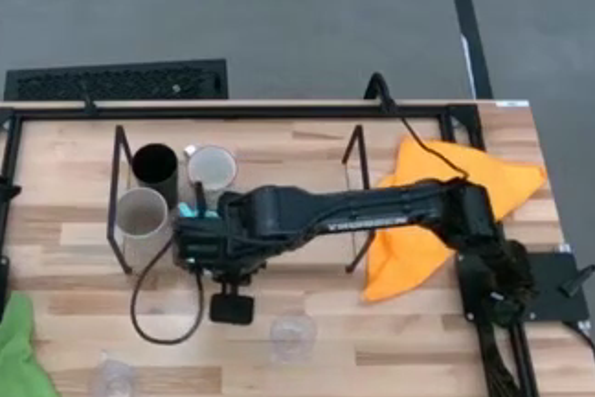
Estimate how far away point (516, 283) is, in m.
0.893
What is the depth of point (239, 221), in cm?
70.9
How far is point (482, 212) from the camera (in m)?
0.703
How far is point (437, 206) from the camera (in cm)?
65.8
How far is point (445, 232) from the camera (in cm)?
68.4
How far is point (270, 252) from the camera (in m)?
0.671
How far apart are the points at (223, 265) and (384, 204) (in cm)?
23.9
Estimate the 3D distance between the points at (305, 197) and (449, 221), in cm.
16.5
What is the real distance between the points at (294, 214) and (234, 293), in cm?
19.4
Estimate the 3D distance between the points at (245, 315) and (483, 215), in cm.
33.2
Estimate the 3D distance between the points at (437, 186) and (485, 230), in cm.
8.5
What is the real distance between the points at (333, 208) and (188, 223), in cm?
17.1
